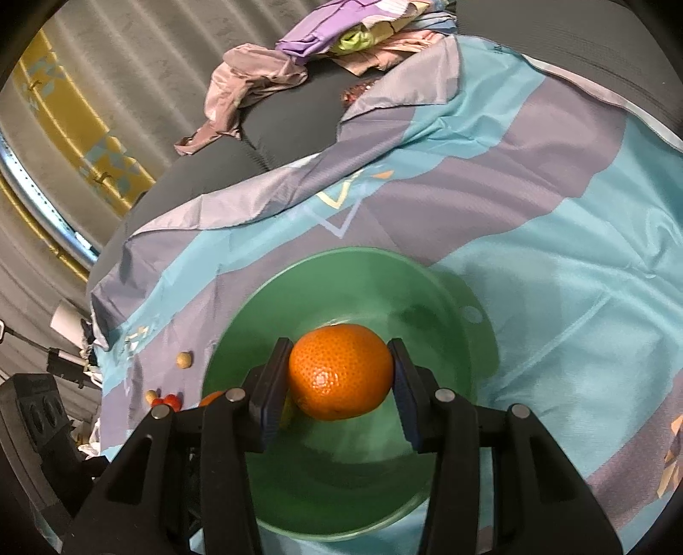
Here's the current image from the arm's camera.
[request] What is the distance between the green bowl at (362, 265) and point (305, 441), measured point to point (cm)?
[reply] I get 15.7 cm.
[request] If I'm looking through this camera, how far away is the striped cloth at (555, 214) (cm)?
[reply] About 21.1 cm.
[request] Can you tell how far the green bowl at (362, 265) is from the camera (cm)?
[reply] Close to 20.1 cm.
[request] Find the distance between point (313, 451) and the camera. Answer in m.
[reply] I'd say 0.185 m.
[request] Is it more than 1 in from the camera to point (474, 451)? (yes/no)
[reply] yes
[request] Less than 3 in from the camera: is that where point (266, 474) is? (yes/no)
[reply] no
